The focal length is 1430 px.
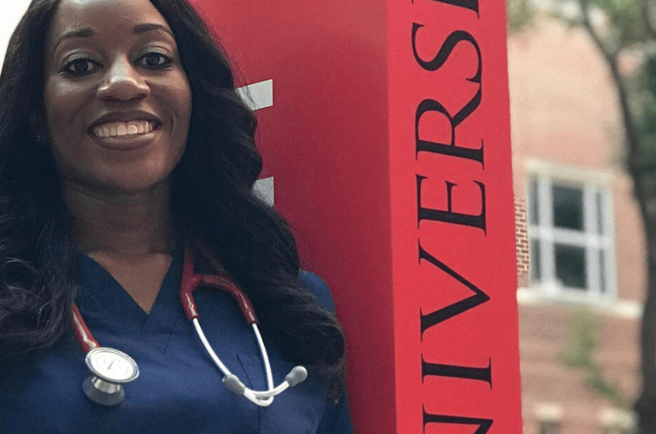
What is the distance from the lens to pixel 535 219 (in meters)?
18.0

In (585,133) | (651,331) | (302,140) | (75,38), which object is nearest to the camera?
(75,38)

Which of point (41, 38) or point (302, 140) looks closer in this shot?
point (41, 38)

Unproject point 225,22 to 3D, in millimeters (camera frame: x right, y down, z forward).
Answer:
(-194, -365, 2687)

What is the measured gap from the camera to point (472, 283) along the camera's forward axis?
2.32 meters

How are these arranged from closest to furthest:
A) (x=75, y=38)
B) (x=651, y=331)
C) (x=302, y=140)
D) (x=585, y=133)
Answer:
(x=75, y=38), (x=302, y=140), (x=651, y=331), (x=585, y=133)

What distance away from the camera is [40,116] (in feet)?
6.85

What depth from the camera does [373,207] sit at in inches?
90.7

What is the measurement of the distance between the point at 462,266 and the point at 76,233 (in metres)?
0.63

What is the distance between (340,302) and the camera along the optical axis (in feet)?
7.67

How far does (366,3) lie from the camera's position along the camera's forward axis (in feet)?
7.76

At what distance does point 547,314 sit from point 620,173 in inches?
76.3

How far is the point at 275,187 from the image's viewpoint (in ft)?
8.29

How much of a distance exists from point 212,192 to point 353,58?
1.21ft

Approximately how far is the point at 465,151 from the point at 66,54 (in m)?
0.69

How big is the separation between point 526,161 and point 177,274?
52.9 feet

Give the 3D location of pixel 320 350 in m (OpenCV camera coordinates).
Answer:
(-0.01, 0.20, 2.08)

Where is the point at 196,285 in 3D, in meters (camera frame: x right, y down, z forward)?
(-0.19, 0.10, 2.09)

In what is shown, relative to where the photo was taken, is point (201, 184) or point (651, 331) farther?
point (651, 331)

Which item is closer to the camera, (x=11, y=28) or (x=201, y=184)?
(x=201, y=184)

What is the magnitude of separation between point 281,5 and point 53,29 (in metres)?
0.59

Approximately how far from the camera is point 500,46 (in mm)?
2438

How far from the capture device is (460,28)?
7.87 ft
